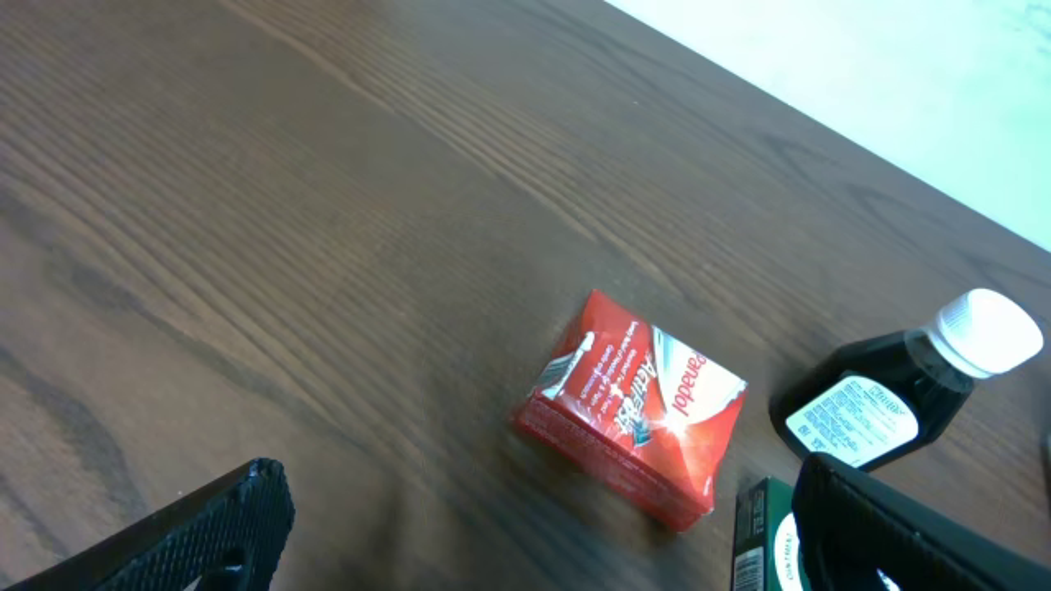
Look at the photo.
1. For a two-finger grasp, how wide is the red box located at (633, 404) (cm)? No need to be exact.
8
